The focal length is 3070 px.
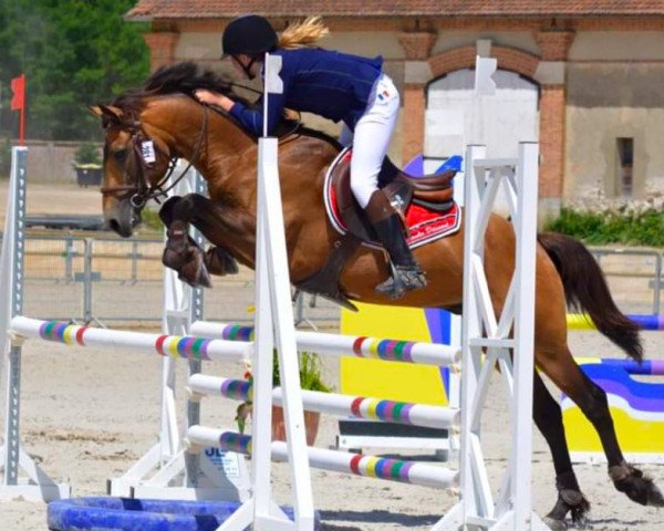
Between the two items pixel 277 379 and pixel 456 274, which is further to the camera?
pixel 277 379

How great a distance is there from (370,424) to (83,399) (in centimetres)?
464

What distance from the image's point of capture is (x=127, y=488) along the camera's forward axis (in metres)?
13.5

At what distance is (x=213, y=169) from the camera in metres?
12.4

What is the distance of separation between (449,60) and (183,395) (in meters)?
39.3

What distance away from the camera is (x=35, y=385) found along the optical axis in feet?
73.6

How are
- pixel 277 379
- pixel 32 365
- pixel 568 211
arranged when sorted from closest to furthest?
pixel 277 379, pixel 32 365, pixel 568 211

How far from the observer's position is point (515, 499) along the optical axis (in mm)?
10250

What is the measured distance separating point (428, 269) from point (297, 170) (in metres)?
0.68

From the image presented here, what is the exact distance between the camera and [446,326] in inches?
649

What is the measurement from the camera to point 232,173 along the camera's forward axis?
1232 cm

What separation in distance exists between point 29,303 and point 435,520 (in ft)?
61.5

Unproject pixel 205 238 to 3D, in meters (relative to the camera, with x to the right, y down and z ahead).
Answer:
(-0.52, -0.11, 12.71)

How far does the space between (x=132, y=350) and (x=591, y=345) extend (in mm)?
16006

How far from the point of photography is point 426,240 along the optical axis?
1233cm

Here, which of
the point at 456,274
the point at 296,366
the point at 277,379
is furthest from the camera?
the point at 277,379

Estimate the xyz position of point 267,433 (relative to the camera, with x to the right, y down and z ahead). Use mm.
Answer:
(-215, 558, 10203)

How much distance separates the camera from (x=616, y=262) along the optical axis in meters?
41.8

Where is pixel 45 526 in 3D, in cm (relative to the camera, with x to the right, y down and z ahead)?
(-113, 103, 1209)

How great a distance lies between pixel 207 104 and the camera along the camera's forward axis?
41.0 feet

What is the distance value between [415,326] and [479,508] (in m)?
6.00

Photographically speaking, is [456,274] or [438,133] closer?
[456,274]
